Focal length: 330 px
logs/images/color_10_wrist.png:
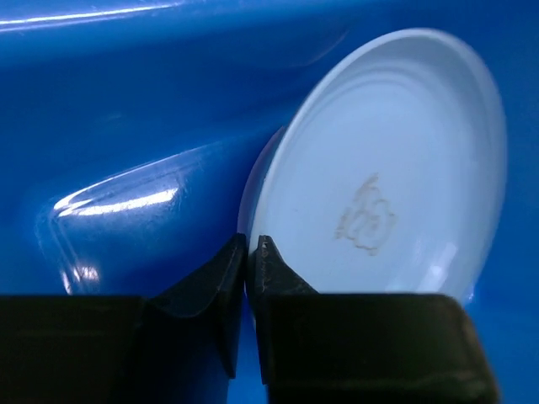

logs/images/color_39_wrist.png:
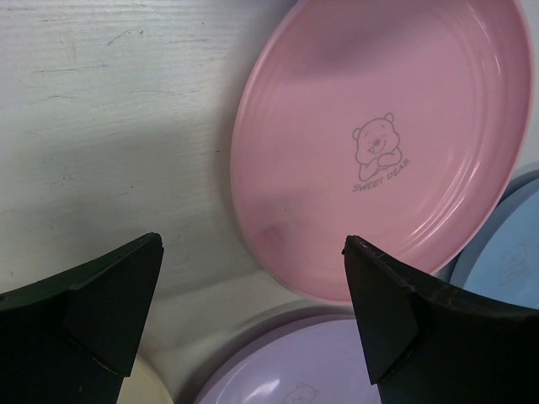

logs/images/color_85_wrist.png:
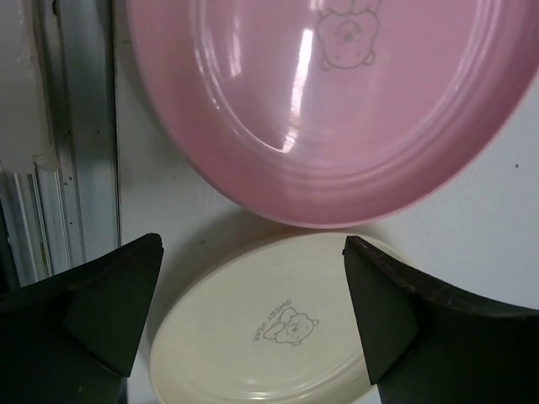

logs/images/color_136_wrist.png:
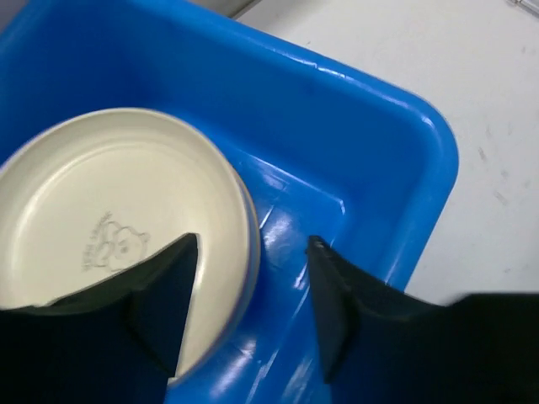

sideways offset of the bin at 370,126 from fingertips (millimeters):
76 to the right
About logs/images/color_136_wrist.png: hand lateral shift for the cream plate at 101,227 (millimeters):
111 to the left
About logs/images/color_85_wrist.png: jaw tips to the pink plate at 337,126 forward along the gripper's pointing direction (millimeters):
71
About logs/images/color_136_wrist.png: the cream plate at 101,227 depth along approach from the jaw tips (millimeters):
54
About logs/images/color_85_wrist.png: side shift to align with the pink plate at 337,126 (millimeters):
47 to the right
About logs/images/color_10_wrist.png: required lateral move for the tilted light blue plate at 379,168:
right
